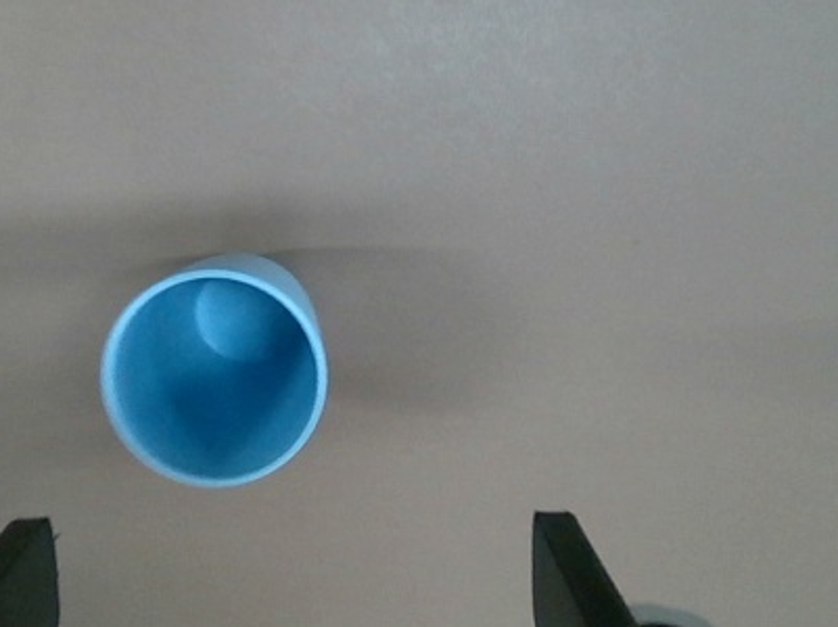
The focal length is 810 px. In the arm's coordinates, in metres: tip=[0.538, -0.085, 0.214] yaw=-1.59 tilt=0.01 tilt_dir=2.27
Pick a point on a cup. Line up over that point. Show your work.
Cup: pixel (214, 366)
Spot straight below the gripper: (316, 360)
Error right in the picture ≈ -0.050 m
Error up in the picture ≈ -0.024 m
Picture right, in the arm's axes = (cos(yaw), sin(yaw)) = (cos(-1.59), sin(-1.59)) = (-0.019, -1.000)
Picture up, in the arm's axes = (-sin(yaw), cos(yaw)) = (1.000, -0.019)
Move = error right × picture right + error up × picture up = -0.050 × (-0.019, -1.000) + (-0.024) × (1.000, -0.019) = (-0.023, 0.050) m
New position = tip + move = (0.538, -0.085) + (-0.023, 0.050) = (0.515, -0.035) m
Length of the move = √((-0.023)² + 0.050²) = 0.055 m
Lined up to begin with (within 0.02 m)? 0.055 ≥ 0.02, so no
